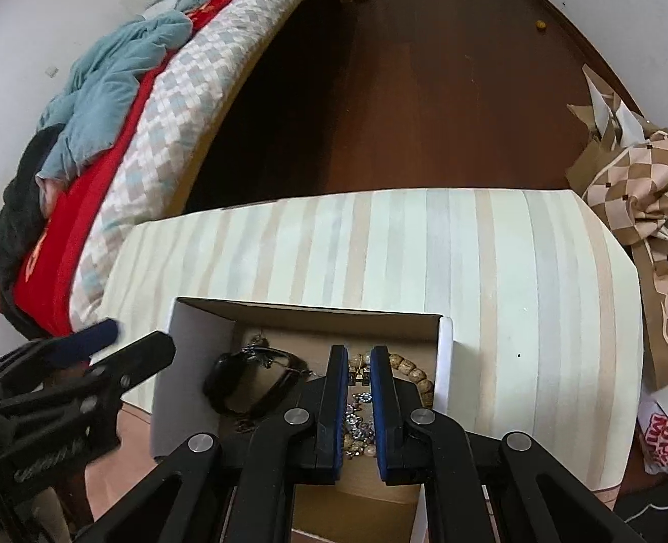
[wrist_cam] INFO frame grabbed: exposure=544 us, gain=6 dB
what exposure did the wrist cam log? The logged exposure was 544 us.
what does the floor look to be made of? It looks like dark reddish-brown wood or a wood-look laminate.
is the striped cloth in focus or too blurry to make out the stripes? It's clear enough that the stripes are easy to make out.
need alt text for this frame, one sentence A gripper reaches over an open box holding beaded jewelry on a striped cloth, with a bed and a dark floor behind.
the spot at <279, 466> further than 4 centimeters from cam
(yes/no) Yes.
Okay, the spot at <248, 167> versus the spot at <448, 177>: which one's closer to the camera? spot at <448, 177>
